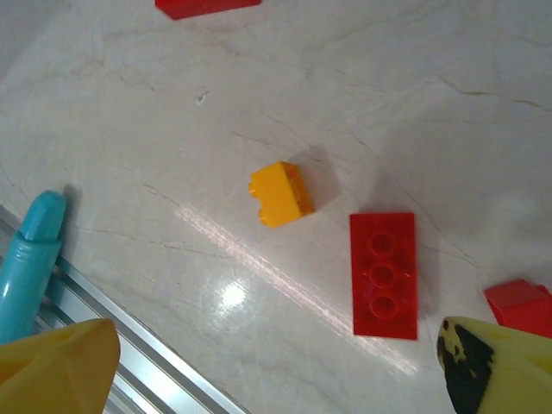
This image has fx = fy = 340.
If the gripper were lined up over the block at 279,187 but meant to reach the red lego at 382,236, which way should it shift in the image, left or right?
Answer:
right
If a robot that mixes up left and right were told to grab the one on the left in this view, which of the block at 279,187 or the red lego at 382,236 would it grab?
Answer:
the red lego
